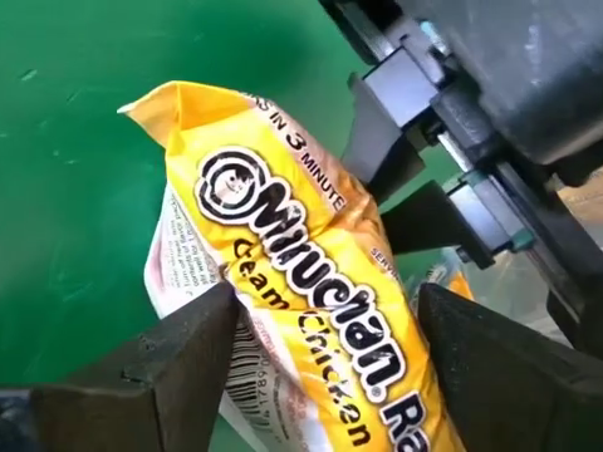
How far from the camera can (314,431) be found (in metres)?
0.094

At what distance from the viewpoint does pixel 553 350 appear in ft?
0.228

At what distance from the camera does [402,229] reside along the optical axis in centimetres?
15.3

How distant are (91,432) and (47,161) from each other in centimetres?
8.2

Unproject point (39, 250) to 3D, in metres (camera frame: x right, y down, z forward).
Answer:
(-0.066, 0.006, 0.099)

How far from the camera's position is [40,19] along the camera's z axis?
0.101m

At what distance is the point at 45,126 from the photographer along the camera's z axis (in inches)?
3.99

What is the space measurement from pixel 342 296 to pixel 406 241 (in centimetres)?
6.8

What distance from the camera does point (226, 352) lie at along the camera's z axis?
0.093 metres

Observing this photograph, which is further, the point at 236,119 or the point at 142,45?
the point at 142,45

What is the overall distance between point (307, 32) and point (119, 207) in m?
0.126

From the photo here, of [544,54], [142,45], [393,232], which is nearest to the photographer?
[544,54]

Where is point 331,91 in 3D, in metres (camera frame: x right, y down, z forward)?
(0.015, -0.068, 0.205)

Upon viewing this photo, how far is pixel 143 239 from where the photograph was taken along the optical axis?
12.2 centimetres

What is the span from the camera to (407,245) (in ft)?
0.506

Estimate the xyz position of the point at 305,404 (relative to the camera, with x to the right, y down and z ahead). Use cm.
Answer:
(0.1, 4.2, 9.4)

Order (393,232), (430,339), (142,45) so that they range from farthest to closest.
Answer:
(393,232), (142,45), (430,339)

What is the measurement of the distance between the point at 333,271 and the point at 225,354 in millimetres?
31

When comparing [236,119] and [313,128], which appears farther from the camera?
[313,128]

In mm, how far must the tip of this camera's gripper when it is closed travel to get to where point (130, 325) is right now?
59

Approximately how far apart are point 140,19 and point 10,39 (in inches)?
1.53

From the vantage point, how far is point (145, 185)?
0.123m

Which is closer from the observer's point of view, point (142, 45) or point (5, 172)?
point (5, 172)

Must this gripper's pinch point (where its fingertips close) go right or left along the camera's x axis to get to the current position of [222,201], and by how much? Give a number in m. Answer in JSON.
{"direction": "left", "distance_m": 0.026}

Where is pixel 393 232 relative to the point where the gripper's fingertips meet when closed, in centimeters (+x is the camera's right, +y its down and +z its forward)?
(2.8, -1.7, 4.6)

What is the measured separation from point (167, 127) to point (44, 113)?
1.34 inches

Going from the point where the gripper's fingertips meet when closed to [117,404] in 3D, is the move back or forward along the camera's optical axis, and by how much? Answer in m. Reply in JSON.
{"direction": "back", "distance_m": 0.062}
